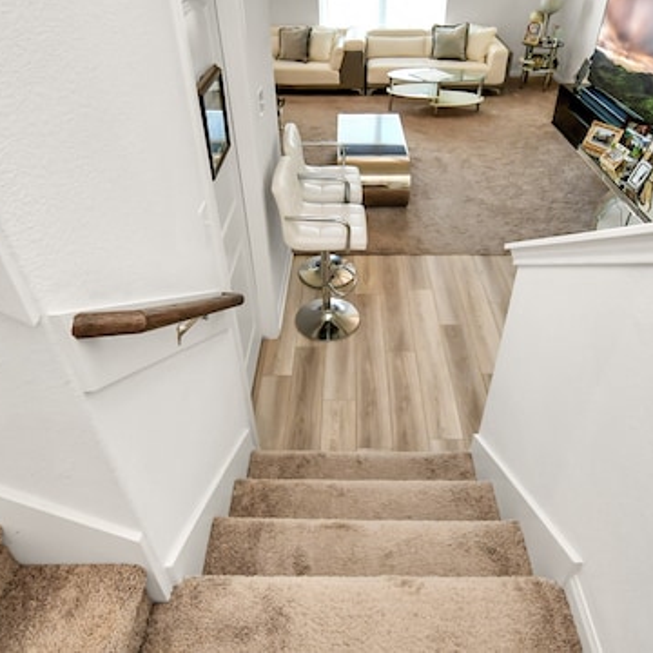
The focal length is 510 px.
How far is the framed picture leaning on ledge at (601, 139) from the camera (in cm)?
412.5
